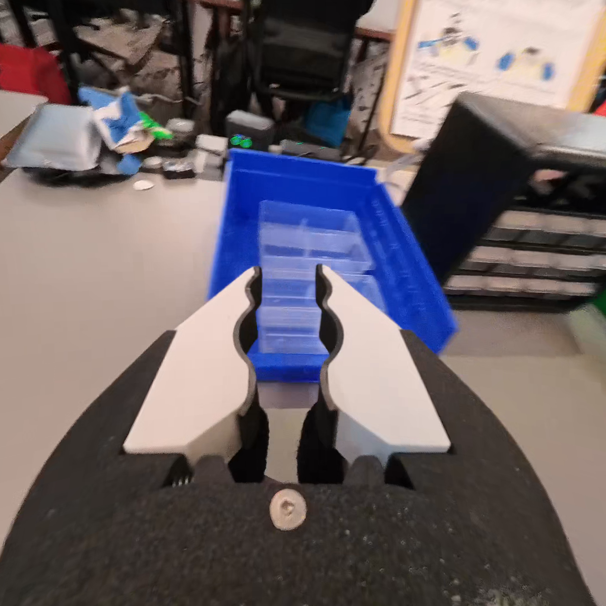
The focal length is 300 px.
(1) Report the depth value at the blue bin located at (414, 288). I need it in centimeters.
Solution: 32.4 centimeters
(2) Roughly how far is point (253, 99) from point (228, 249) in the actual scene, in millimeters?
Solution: 2145 millimeters
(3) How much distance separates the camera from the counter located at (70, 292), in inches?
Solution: 12.9 inches
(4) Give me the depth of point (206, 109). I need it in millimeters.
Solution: 2314 millimeters
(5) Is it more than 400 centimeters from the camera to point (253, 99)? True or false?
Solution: false
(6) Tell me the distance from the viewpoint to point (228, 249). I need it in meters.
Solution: 0.336 meters
